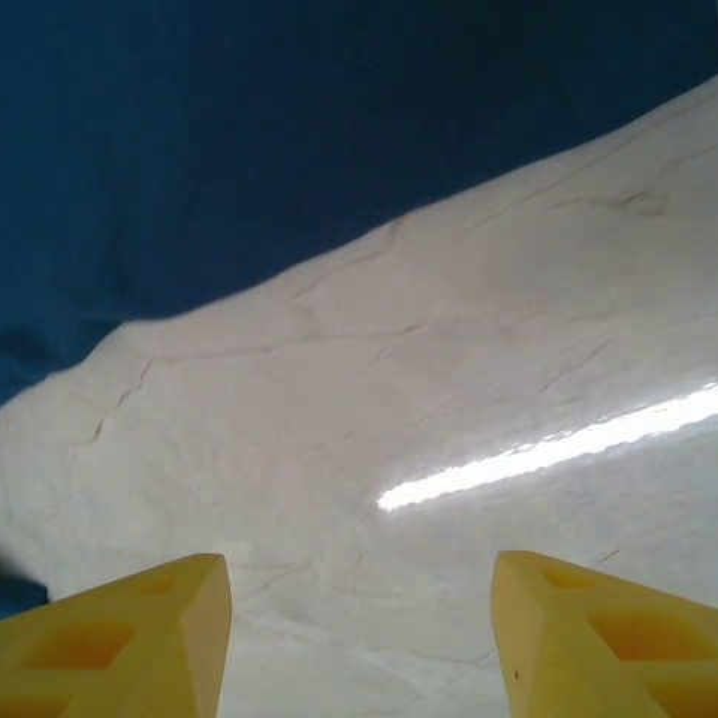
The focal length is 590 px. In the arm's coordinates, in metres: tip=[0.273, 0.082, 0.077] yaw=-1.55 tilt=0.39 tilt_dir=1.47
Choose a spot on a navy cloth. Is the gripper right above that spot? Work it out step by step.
Navy cloth: at (94, 165)
Spot straight below the gripper: (456, 398)
Error right in the picture ≈ -0.104 m
Error up in the picture ≈ 0.054 m
Picture right, in the arm's axes = (cos(yaw), sin(yaw)) = (cos(-1.55), sin(-1.55)) = (0.021, -1.000)
Picture up, in the arm's axes = (-sin(yaw), cos(yaw)) = (1.000, 0.021)
Move = error right × picture right + error up × picture up = -0.104 × (0.021, -1.000) + 0.054 × (1.000, 0.021) = (0.052, 0.105) m
New position = tip + move = (0.273, 0.082) + (0.052, 0.105) = (0.325, 0.187) m
Length of the move = √(0.052² + 0.105²) = 0.117 m
Lined up (within 0.02 m)? 0.117 ≥ 0.02, so no
